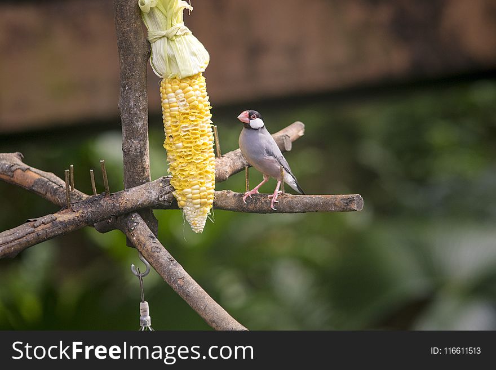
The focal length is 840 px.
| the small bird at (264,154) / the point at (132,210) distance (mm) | 163 |
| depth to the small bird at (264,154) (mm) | 961 |
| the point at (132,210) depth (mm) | 935 |
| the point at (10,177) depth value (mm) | 1043 |
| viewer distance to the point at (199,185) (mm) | 957 |
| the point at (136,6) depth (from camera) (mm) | 907 |
